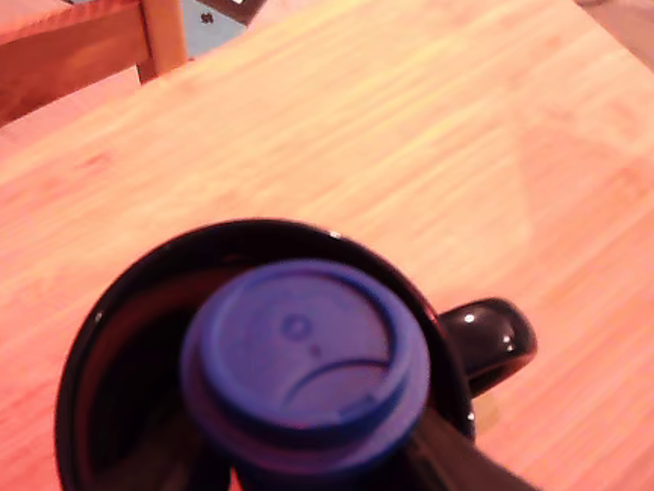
the spot at pixel (121, 312) depth value: 14 centimeters.
estimated depth of the spot at pixel (306, 106): 29 centimeters.
closer one (the spot at pixel (533, 375), the spot at pixel (114, 61)): The spot at pixel (533, 375).
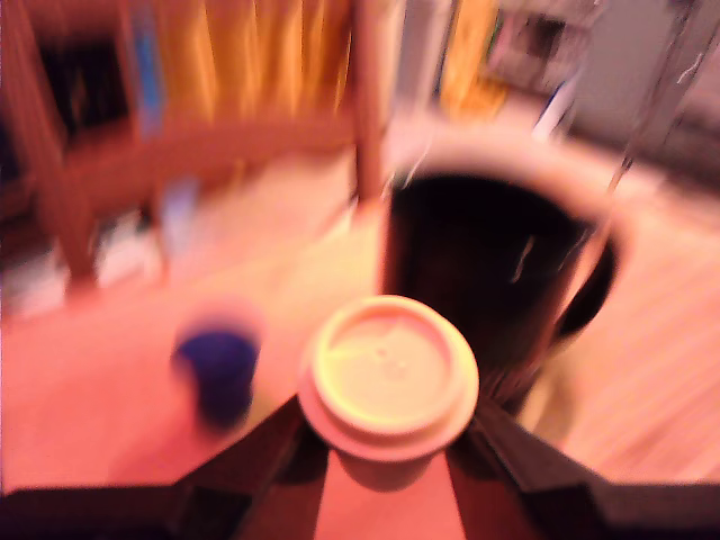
the spot at pixel (524, 369) depth value: 21 centimeters.
estimated depth of the spot at pixel (547, 305): 19 centimeters.
closer one (the spot at pixel (17, 89), the spot at pixel (405, 104)): The spot at pixel (17, 89).
